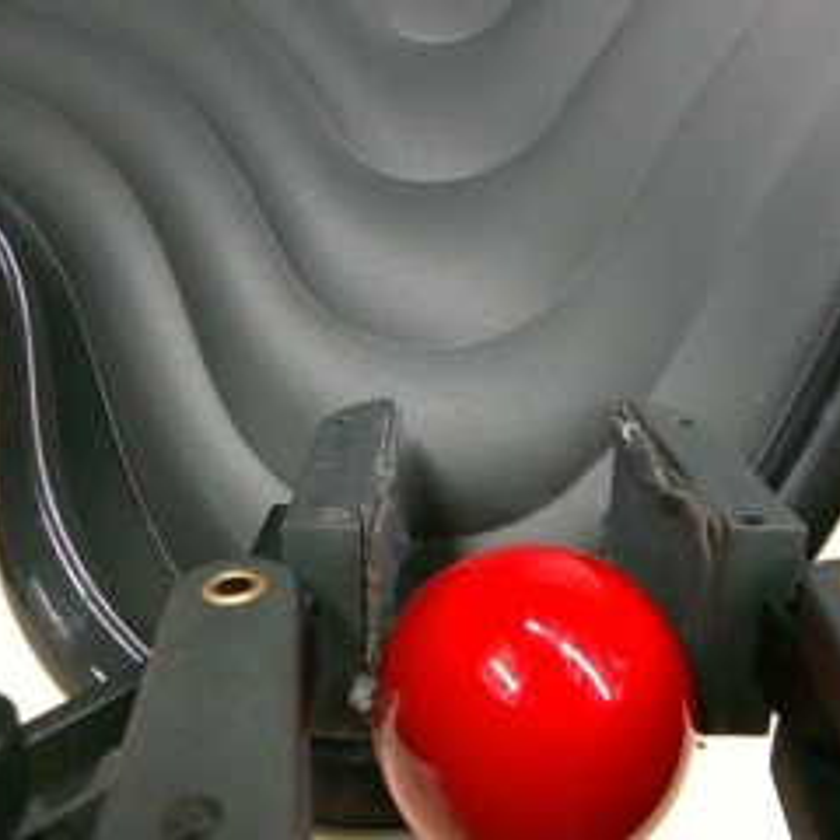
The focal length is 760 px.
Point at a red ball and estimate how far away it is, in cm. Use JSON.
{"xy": [530, 722], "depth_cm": 7.2}
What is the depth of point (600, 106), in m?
0.16
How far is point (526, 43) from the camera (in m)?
0.17
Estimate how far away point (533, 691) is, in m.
0.07
